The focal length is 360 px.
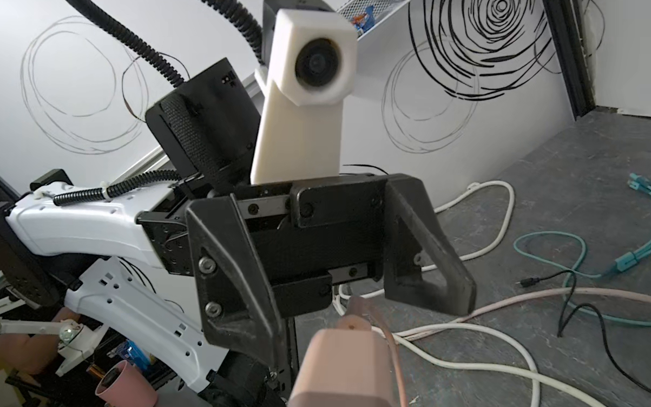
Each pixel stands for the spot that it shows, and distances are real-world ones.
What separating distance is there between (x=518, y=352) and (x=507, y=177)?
369 millimetres

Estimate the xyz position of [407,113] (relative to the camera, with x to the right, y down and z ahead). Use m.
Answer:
(0.166, -0.165, 0.739)

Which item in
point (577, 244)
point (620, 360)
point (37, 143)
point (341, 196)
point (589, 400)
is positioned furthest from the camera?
point (37, 143)

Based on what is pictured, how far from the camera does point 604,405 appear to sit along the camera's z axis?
12.78 inches

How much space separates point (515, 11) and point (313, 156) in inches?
27.64

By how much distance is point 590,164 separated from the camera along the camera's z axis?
59.3 cm

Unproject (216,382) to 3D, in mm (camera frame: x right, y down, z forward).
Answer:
(-135, 210, 441)

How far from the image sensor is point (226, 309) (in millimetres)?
169

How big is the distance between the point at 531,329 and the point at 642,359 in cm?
10.8

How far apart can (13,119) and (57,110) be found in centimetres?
7.4

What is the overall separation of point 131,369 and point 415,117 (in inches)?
30.28

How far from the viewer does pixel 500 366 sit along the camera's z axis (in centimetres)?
39.9

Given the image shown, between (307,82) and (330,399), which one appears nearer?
(330,399)

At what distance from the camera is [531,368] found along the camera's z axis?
0.38 metres

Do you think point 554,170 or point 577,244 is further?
point 554,170

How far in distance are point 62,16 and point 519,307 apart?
0.81 metres

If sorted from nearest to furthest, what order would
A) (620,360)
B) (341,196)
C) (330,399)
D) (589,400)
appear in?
(330,399)
(341,196)
(589,400)
(620,360)

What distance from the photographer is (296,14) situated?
0.15 meters

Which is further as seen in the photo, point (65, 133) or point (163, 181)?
point (65, 133)

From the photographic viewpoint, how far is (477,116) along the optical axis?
0.76 metres

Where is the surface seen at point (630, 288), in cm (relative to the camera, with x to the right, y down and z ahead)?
(34.8, 9.1, 39.7)

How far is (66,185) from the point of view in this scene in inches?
15.01

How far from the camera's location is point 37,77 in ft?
2.12
